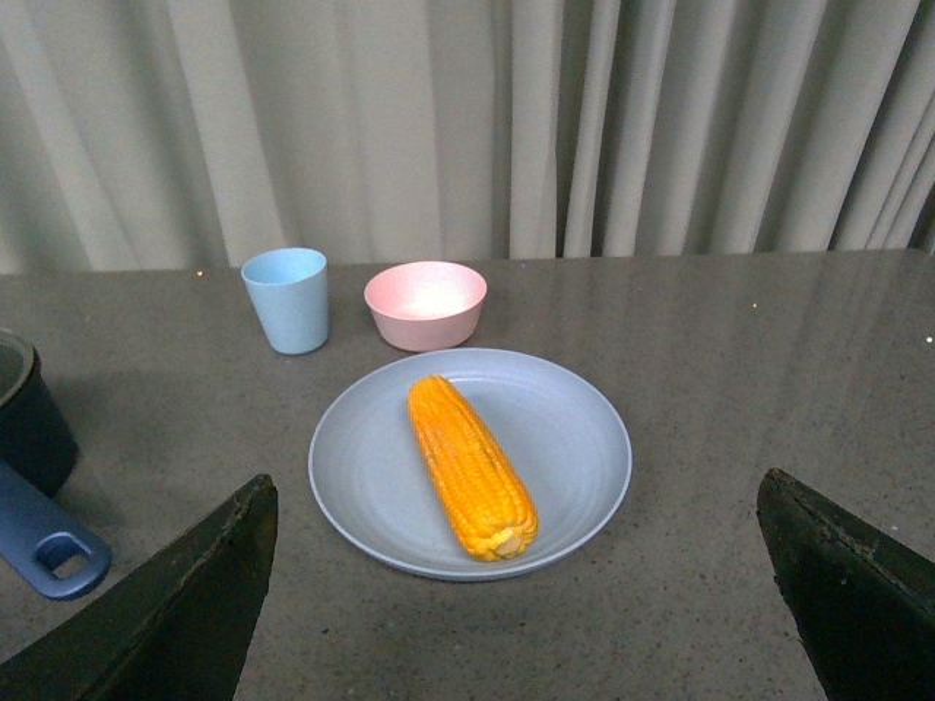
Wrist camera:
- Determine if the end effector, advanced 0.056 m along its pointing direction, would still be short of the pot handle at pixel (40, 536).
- Yes.
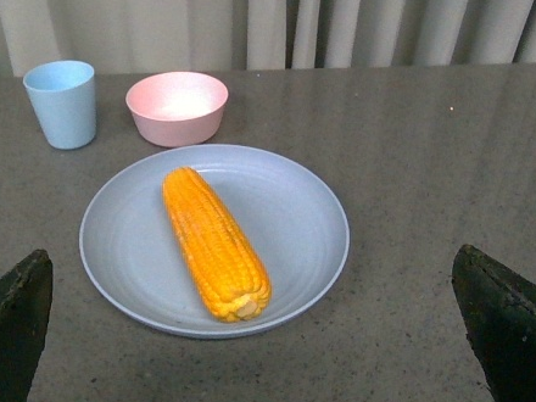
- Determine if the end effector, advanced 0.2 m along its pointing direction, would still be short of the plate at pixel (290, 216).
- Yes.
